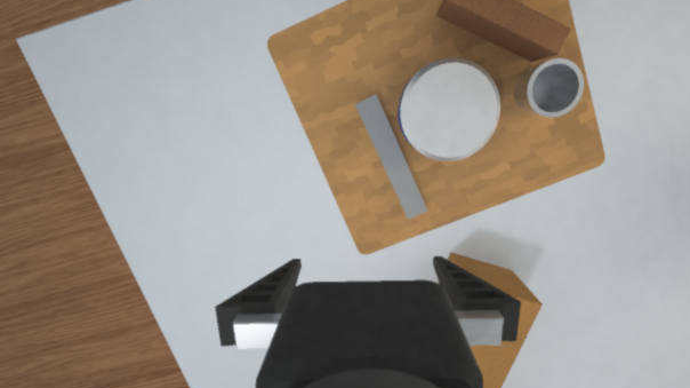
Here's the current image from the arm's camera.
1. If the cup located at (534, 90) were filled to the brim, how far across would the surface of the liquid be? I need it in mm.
38
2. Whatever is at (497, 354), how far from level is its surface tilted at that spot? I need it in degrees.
0
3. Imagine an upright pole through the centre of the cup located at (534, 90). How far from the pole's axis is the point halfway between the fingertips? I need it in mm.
175
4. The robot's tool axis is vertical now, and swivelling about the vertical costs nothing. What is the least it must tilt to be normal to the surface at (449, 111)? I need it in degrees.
0
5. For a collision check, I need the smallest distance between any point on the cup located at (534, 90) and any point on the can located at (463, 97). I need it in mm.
20
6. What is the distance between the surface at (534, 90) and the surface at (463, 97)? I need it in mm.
79
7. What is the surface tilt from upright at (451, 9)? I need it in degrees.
0
